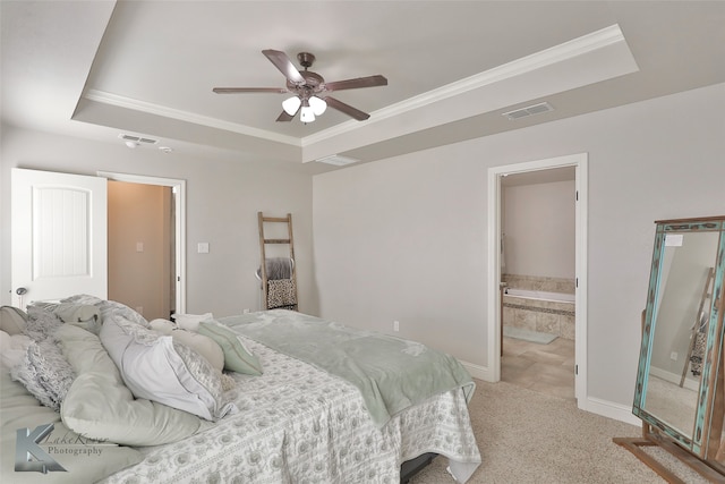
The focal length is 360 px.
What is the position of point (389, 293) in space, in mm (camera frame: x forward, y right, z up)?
(4520, 332, -635)

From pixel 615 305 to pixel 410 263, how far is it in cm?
202

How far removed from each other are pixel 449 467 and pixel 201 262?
3480 millimetres

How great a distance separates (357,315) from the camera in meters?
4.90

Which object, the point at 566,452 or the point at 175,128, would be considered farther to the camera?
the point at 175,128

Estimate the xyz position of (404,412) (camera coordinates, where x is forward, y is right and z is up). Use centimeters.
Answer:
(186, 22, -87)

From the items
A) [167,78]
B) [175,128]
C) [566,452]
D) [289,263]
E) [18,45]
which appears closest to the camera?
[18,45]

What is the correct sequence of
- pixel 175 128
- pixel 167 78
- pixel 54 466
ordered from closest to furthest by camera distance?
pixel 54 466 → pixel 167 78 → pixel 175 128

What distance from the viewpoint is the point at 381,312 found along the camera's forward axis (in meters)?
4.61

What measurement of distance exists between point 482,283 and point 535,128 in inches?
59.7

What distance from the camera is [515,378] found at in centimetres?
365

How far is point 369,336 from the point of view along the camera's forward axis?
8.27 ft

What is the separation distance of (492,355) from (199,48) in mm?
3540

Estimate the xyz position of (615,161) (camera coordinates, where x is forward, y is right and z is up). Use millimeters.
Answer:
(2805, 1959, 622)

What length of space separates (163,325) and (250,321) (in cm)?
100

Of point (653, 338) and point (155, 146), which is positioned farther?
point (155, 146)

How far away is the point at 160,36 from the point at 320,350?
220 cm

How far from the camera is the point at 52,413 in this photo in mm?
1171

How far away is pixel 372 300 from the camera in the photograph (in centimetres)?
472

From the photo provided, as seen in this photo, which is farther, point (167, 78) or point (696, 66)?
point (167, 78)

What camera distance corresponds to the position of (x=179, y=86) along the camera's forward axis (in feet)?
9.83

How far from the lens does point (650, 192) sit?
2.65 meters

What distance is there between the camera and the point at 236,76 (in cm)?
283
